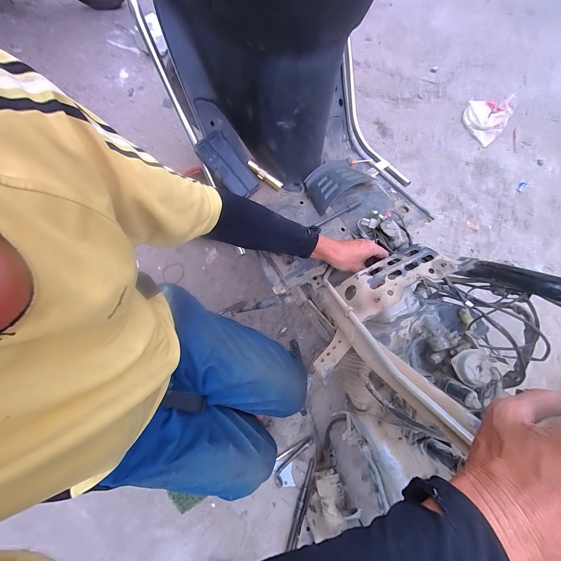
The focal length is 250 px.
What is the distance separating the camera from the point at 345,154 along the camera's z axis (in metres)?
0.720

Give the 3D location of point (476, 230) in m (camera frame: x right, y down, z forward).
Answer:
(0.759, -0.192, 0.978)

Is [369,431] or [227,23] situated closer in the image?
[227,23]

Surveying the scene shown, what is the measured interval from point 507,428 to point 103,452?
409 millimetres

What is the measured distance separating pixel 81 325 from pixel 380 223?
55.2cm

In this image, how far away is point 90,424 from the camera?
0.831ft

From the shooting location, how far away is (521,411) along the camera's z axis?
20.3 centimetres

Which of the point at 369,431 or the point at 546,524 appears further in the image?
the point at 369,431

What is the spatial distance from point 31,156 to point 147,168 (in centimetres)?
11.7

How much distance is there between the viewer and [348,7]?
1.346ft

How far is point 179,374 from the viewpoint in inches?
20.69

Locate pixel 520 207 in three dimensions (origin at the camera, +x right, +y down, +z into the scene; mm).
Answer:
(960, -291, 1009)

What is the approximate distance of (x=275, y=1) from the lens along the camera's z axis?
0.359 metres

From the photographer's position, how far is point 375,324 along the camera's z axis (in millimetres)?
501

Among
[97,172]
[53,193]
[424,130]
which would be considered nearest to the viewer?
[53,193]

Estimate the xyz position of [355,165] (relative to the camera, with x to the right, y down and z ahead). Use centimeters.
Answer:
(20.9, -32.0, 70.1)

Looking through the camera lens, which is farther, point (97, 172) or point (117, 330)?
point (117, 330)

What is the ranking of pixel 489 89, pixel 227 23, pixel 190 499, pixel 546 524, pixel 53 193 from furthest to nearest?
pixel 489 89, pixel 190 499, pixel 227 23, pixel 53 193, pixel 546 524

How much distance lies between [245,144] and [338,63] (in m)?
0.257

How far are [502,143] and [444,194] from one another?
398mm

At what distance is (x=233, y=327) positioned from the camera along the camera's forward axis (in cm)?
59.5

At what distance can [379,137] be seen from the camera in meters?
1.085

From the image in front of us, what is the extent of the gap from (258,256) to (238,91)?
1.097ft
